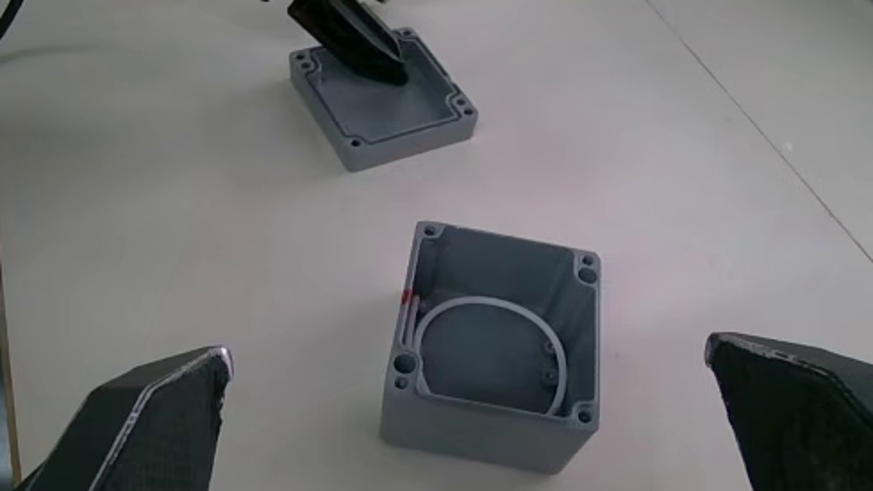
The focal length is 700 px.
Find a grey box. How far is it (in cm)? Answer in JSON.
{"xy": [475, 391], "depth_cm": 24.0}
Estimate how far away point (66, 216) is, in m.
0.296
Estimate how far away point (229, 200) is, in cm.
31.1
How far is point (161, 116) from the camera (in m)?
0.333
